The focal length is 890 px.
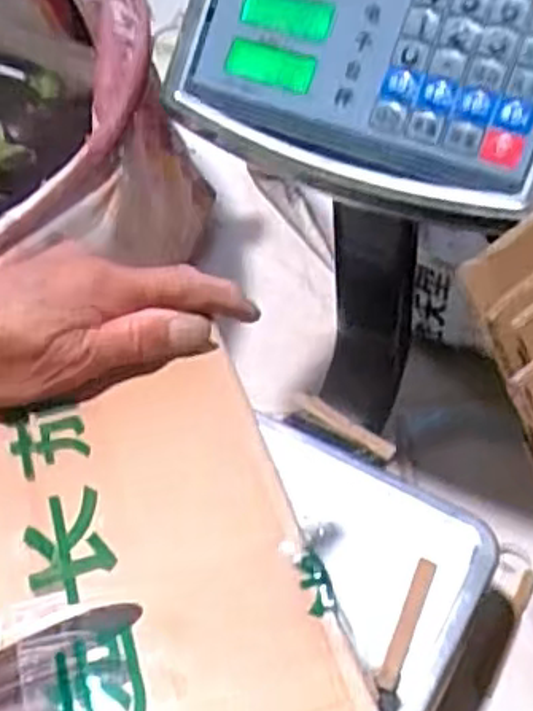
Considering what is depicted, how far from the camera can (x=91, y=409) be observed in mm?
388

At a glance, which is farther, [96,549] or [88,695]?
[96,549]

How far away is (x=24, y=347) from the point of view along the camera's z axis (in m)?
0.37

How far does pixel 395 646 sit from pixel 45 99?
61.6 cm

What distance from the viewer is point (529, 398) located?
15.35 inches

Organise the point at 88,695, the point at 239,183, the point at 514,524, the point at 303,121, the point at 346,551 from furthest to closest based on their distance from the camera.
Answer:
the point at 239,183
the point at 514,524
the point at 346,551
the point at 303,121
the point at 88,695

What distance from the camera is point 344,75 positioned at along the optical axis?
0.48 m

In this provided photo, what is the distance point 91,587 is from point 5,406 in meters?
0.09

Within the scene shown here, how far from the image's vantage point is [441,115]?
0.45 metres

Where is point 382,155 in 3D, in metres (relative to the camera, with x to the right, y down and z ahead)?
(0.061, -0.106, 0.465)

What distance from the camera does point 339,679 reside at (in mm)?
317

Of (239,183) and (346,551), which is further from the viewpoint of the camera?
(239,183)

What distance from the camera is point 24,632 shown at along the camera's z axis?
1.079ft

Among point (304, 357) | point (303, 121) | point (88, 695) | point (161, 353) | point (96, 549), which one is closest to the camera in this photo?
point (88, 695)

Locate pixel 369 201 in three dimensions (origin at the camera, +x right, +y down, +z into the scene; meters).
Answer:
(0.056, -0.084, 0.482)

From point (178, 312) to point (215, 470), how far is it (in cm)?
7.7

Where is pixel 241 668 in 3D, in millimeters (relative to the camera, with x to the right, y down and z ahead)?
(-9, 111, 319)

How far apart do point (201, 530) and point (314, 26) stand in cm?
28.9

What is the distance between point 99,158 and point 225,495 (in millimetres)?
311

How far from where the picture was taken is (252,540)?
0.34 metres

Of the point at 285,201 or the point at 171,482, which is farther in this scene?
the point at 285,201

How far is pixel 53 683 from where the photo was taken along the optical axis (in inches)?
12.38

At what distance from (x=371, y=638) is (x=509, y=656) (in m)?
0.14
